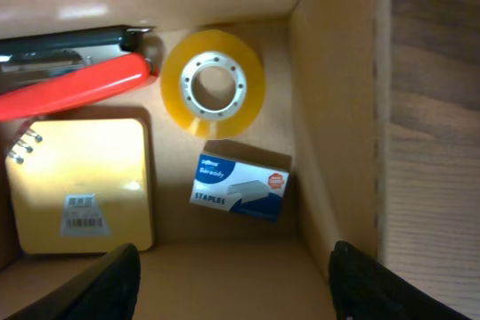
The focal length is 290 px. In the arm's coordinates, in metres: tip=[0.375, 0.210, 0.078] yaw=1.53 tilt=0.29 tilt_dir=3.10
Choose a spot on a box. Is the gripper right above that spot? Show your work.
Box: at (239, 187)
Going straight down, the gripper lands at: (232, 201)
Gap right in the picture ≈ 0.004 m
Gap up in the picture ≈ 0.008 m
Picture right, in the arm's axes = (cos(yaw), sin(yaw)) = (cos(1.53), sin(1.53)) = (0.041, 0.999)
Picture up, in the arm's axes = (-sin(yaw), cos(yaw)) = (-0.999, 0.041)
Move = gap right × picture right + gap up × picture up = 0.004 × (0.041, 0.999) + 0.008 × (-0.999, 0.041) = (-0.008, 0.004) m
New position = tip + move = (0.375, 0.210) + (-0.008, 0.004) = (0.367, 0.214) m
Distance to move = √((-0.008)² + 0.004²) = 0.009 m
Lined up (within 0.02 m)? 0.009 < 0.02, so yes
